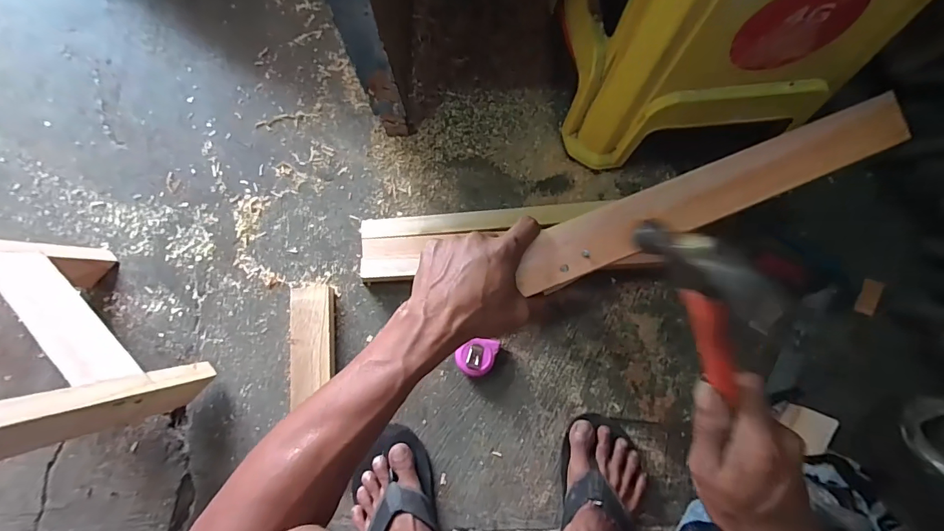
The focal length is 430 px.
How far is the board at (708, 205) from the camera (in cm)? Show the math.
Endpoints: (515, 275), (901, 110)
Real size ≈ 40.1 cm
Size in pixels = √((901 − 515)² + (275 − 110)²) = 420 px
Distance from the camera = focal length × real size / size in pixels = 430 × 40.1 / 420 = 41.1 cm
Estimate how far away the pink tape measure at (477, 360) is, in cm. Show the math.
Endpoints: (454, 353), (498, 352)
Real size ≈ 6.5 cm
Size in pixels = √((498 − 454)² + (353 − 352)²) = 44 px
Distance from the camera = focal length × real size / size in pixels = 430 × 6.5 / 44 = 63.5 cm
